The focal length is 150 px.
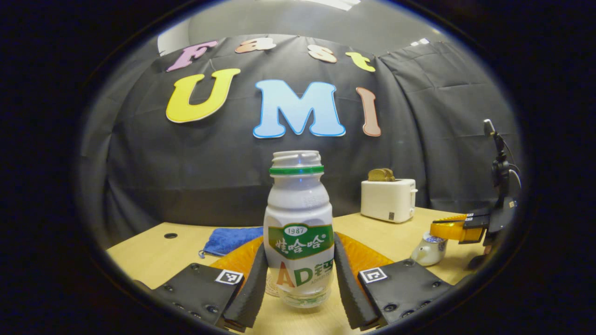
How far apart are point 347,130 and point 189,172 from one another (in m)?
0.688

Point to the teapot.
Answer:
(428,250)

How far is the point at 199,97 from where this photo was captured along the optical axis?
0.447 meters

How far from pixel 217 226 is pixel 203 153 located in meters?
0.330

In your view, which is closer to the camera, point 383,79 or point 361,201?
point 361,201

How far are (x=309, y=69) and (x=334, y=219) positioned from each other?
0.825 meters

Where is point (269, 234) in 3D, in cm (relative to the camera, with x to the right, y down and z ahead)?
(-2.2, 5.1, 9.6)

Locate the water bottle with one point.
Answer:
[298, 233]

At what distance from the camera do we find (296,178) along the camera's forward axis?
0.322 feet

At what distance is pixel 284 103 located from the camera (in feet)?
1.790

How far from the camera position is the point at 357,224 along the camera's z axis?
0.517 m

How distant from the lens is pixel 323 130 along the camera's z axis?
1.967 ft

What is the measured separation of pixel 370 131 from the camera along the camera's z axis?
2.272 feet

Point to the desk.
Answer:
(149, 260)

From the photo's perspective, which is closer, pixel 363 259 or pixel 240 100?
pixel 363 259

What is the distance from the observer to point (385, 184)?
0.501 metres

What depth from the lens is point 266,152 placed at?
53.4cm

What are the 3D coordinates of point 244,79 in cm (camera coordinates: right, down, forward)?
(-24.5, -44.6, 50.0)

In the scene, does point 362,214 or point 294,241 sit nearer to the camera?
point 294,241

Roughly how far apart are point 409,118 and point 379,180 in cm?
63.2
